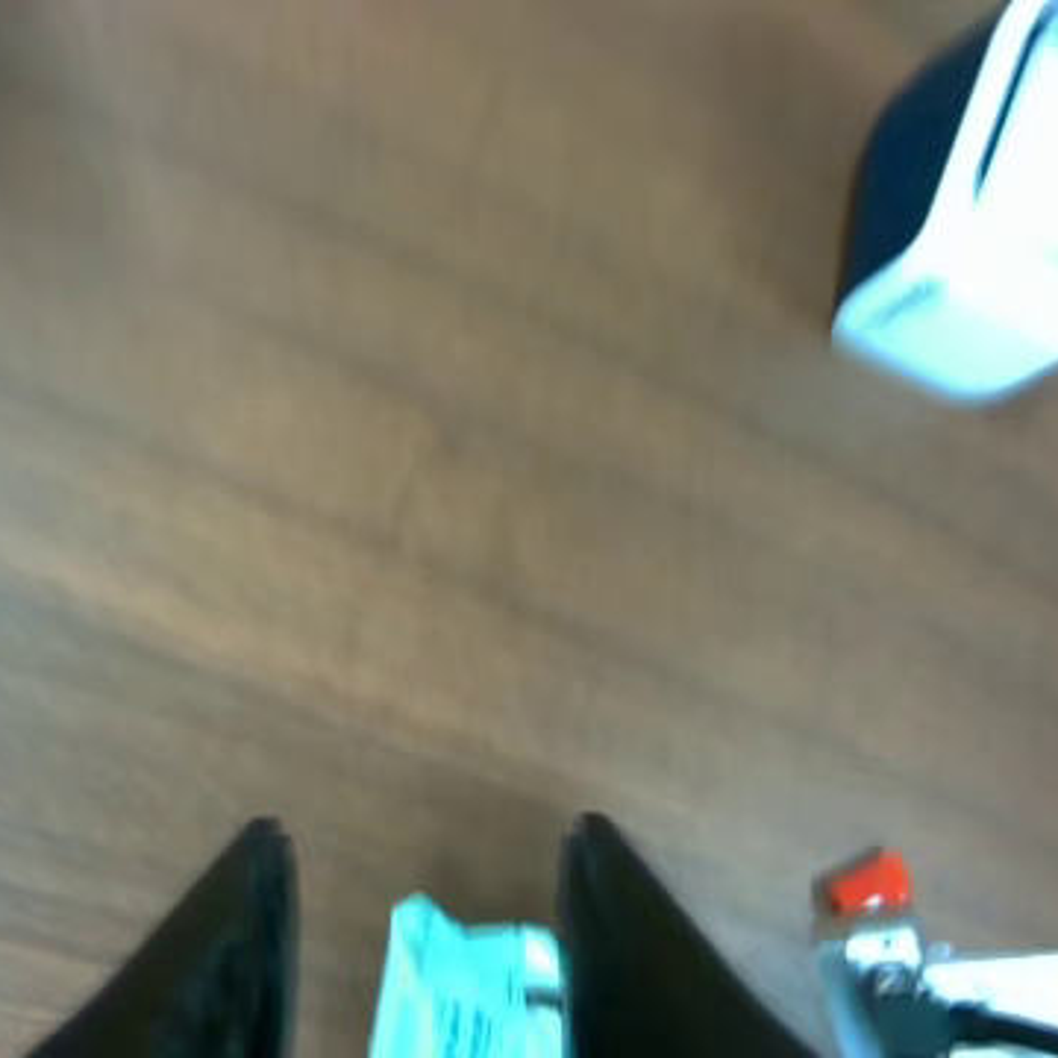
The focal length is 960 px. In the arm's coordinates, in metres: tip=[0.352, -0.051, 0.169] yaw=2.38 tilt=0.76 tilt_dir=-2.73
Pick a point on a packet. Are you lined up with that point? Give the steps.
Packet: pixel (477, 994)
Going straight down, the gripper lands at: (199, 795)
Error right in the picture ~ 0.074 m
Error up in the picture ~ -0.052 m
Picture right, in the arm's axes = (cos(yaw), sin(yaw)) = (cos(2.38), sin(2.38)) = (-0.724, 0.690)
Picture up, in the arm's axes = (-sin(yaw), cos(yaw)) = (-0.690, -0.724)
Move = error right * picture right + error up * picture up = 0.074 * (-0.724, 0.690) + (-0.052) * (-0.690, -0.724) = (-0.018, 0.089) m
New position = tip + move = (0.352, -0.051) + (-0.018, 0.089) = (0.334, 0.038) m
Length of the move = sqrt((-0.018)**2 + 0.089**2) = 0.091 m
Lined up (within 0.02 m)? 0.091 >= 0.02, so no
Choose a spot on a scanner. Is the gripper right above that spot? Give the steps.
Scanner: pixel (1021, 192)
Going straight down, the gripper lands at: (199, 795)
Error right in the picture ~ 0.267 m
Error up in the picture ~ 0.209 m
Picture right, in the arm's axes = (cos(yaw), sin(yaw)) = (cos(2.38), sin(2.38)) = (-0.724, 0.690)
Picture up, in the arm's axes = (-sin(yaw), cos(yaw)) = (-0.690, -0.724)
Move = error right * picture right + error up * picture up = 0.267 * (-0.724, 0.690) + 0.209 * (-0.690, -0.724) = (-0.338, 0.033) m
New position = tip + move = (0.352, -0.051) + (-0.338, 0.033) = (0.014, -0.018) m
Length of the move = sqrt((-0.338)**2 + 0.033**2) = 0.340 m
Lined up (within 0.02 m)? 0.340 >= 0.02, so no
